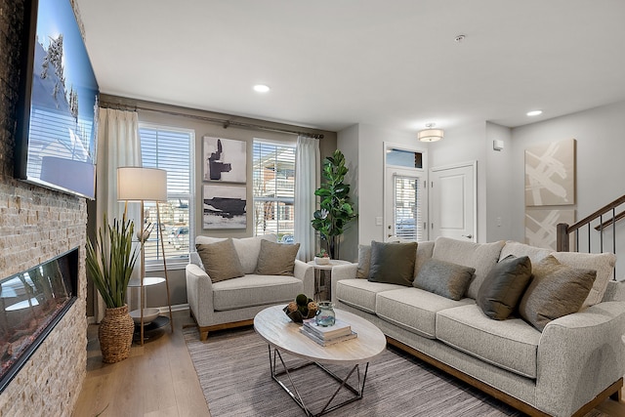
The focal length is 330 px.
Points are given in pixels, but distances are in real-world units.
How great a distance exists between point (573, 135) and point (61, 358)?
570 cm

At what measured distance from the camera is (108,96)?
3.70m

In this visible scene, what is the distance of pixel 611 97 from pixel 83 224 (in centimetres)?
542

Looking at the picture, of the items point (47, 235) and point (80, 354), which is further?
point (80, 354)

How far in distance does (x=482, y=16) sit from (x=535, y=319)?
6.63 feet

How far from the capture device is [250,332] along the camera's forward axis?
328 cm

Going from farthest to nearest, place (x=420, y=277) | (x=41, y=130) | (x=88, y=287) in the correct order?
(x=88, y=287), (x=420, y=277), (x=41, y=130)

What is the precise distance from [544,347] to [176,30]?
3.13 meters

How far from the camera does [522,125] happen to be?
15.9 ft

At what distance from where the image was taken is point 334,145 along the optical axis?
5320 millimetres

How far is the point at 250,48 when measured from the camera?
267 cm

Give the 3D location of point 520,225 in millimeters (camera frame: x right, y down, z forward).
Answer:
(3097, 247, 4836)

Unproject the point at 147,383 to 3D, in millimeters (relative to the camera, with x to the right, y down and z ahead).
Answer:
(-1167, 1240, 2309)

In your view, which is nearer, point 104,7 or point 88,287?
point 104,7

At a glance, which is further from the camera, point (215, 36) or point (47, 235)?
point (215, 36)

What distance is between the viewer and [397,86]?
3.46 metres

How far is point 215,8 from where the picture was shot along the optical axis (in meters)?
2.15

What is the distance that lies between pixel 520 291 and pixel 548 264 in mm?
272

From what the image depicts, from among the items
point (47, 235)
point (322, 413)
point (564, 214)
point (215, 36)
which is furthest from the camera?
point (564, 214)

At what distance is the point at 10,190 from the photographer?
3.74 feet

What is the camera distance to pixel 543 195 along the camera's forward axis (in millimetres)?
4555

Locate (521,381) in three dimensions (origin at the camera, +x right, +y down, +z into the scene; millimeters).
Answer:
(1201, 991, 1866)

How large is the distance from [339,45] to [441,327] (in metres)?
2.30
